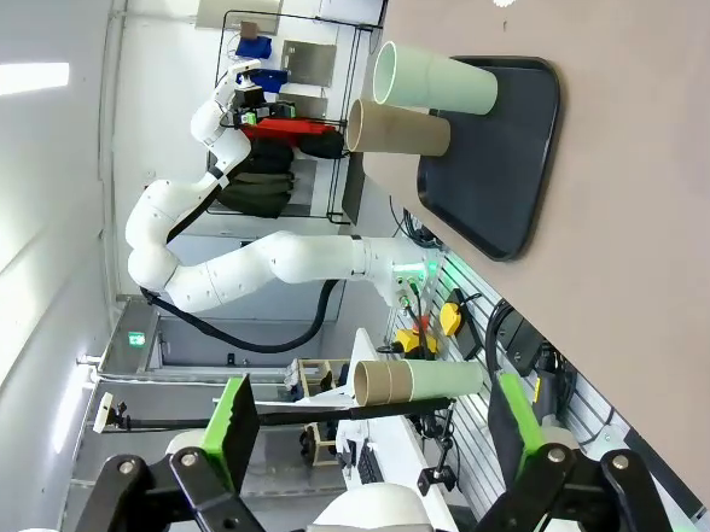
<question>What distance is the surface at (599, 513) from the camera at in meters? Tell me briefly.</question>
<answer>It's about 0.08 m away.</answer>
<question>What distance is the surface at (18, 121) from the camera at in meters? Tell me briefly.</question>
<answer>It's about 2.40 m away.</answer>
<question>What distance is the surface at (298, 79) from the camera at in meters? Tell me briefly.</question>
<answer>It's about 3.76 m away.</answer>
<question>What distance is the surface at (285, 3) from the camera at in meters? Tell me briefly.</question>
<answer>It's about 3.54 m away.</answer>
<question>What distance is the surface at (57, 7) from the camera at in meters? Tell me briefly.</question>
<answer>It's about 2.51 m away.</answer>
